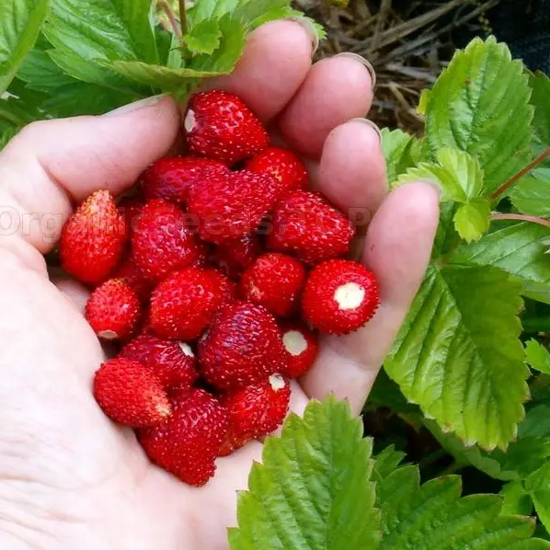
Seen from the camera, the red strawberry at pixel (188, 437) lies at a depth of 11.1in.
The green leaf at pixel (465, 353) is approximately 1.3in in width.
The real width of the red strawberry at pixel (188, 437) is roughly 0.8in.
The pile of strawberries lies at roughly 11.8in from the camera.
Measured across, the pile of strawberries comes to 3.0in.
